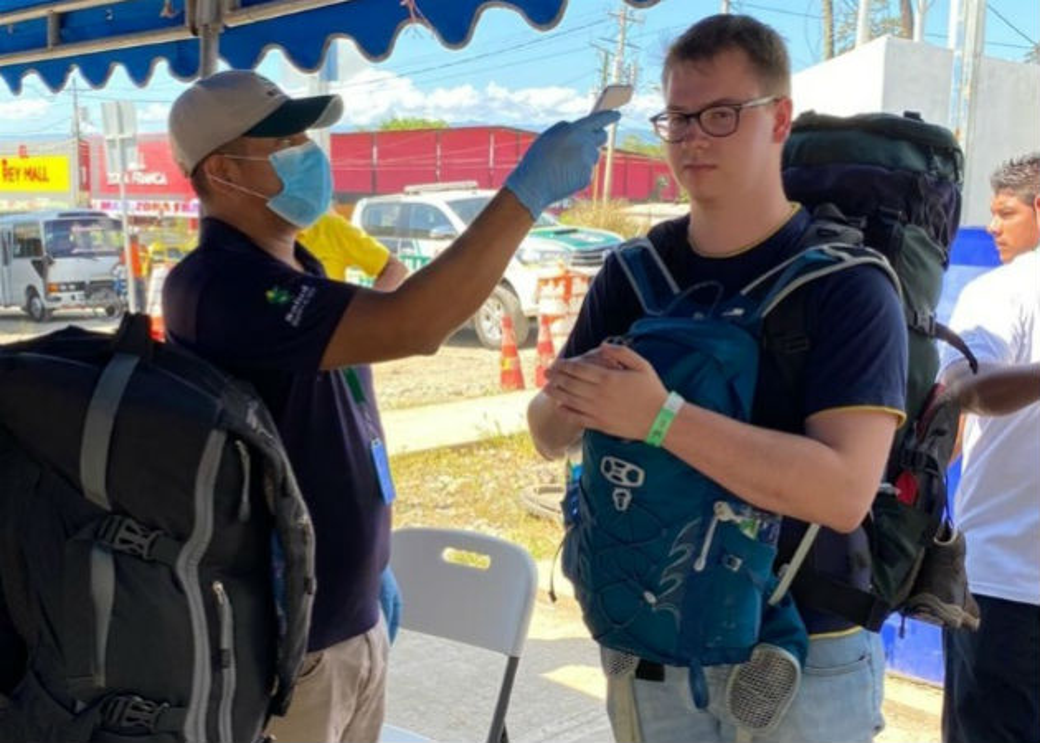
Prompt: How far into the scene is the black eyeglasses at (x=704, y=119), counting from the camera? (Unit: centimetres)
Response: I'd say 188.4 cm.

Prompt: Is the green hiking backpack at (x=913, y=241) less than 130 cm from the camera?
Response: no

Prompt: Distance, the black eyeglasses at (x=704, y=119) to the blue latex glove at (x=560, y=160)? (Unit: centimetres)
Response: 23.0 cm

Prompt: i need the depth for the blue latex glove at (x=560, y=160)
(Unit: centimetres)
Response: Roughly 203.0 cm from the viewpoint.

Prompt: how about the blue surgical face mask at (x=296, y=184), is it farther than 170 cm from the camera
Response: yes

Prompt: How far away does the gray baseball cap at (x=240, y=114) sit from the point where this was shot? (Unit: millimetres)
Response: 2128 mm or so.

